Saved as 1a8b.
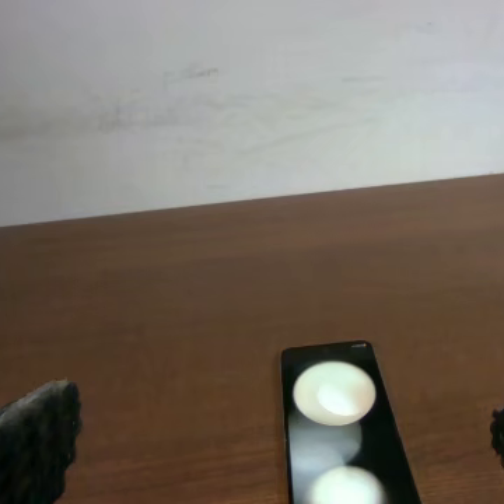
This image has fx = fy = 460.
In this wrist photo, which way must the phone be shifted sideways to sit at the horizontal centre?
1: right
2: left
2
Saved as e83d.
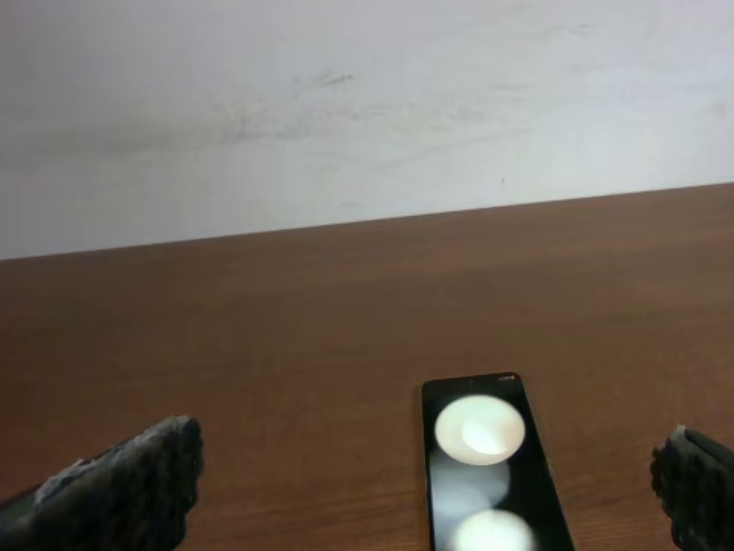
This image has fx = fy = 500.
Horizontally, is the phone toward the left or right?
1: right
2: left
1
